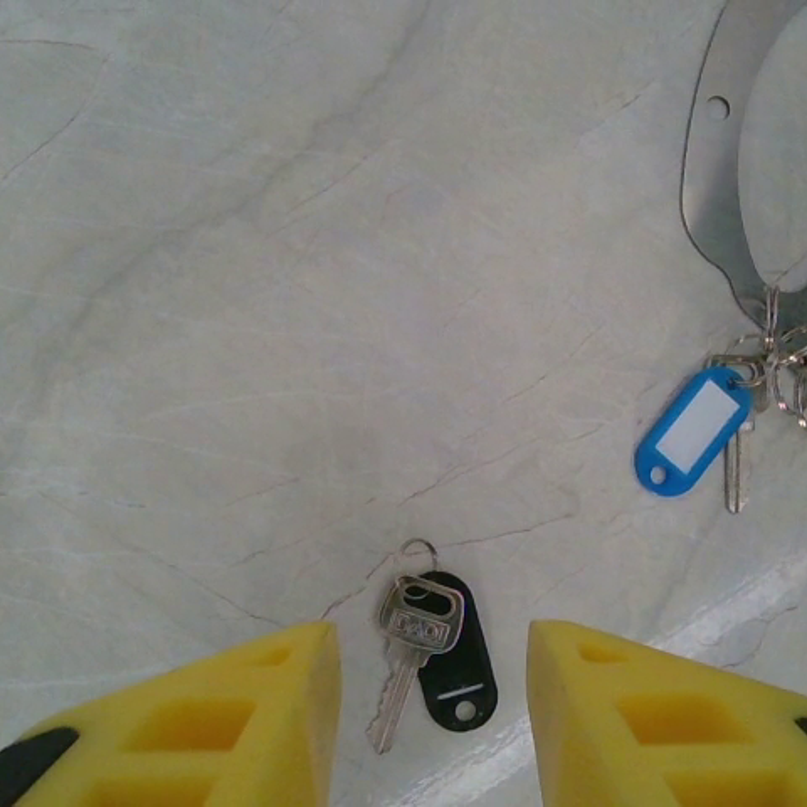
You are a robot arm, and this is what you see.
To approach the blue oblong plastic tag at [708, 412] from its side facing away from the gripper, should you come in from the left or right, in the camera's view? right
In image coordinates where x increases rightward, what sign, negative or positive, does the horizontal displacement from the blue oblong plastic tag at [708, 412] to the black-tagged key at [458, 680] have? negative
